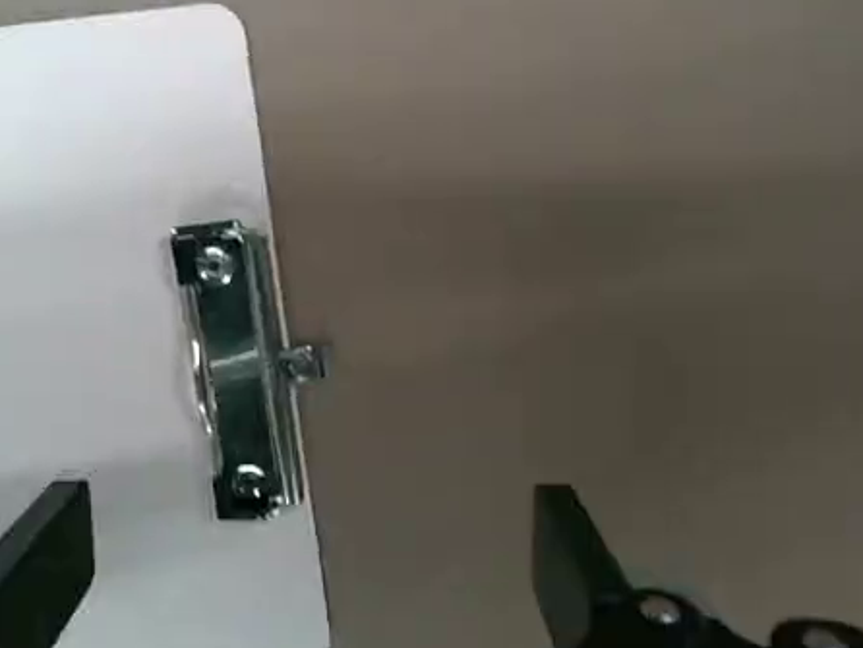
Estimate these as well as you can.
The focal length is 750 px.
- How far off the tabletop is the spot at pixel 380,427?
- 0 millimetres
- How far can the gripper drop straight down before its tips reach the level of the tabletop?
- 85 millimetres
